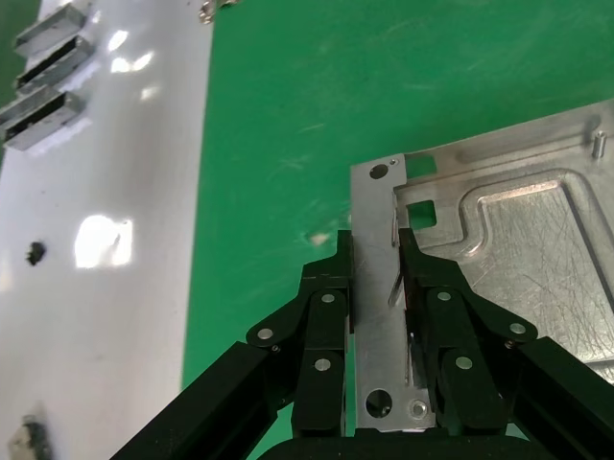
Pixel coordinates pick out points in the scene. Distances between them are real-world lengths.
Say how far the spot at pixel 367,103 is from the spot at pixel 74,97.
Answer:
50.9 cm
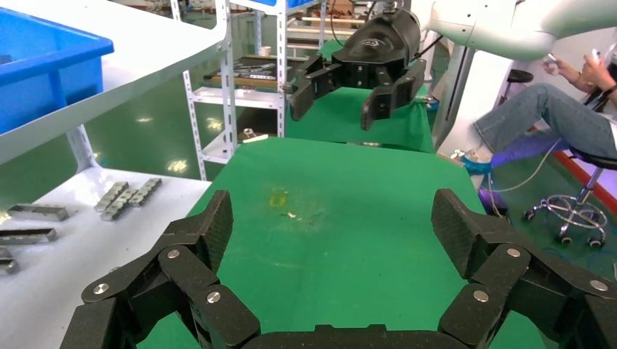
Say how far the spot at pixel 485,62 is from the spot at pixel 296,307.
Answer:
192.7 cm
